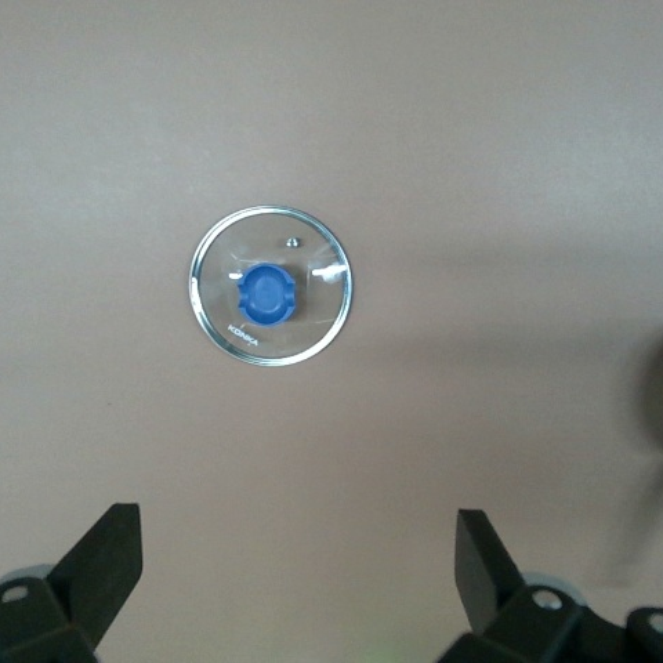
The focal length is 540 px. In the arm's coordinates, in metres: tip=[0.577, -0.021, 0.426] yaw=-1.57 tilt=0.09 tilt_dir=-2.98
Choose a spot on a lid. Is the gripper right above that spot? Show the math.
Lid: at (271, 279)
Where the gripper would land: (318, 324)
Gap right in the image: about -0.043 m
Gap up in the image: about 0.055 m
Image right, in the arm's axes = (cos(yaw), sin(yaw)) = (cos(-1.57), sin(-1.57)) = (0.001, -1.000)
Image up, in the arm's axes = (-sin(yaw), cos(yaw)) = (1.000, 0.001)
Move = gap right * image right + gap up * image up = -0.043 * (0.001, -1.000) + 0.055 * (1.000, 0.001) = (0.055, 0.043) m
Target = tip + move = (0.577, -0.021) + (0.055, 0.043) = (0.632, 0.022) m
Distance to move = sqrt(0.055^2 + 0.043^2) = 0.070 m
Lined up (within 0.02 m)? 0.070 >= 0.02, so no
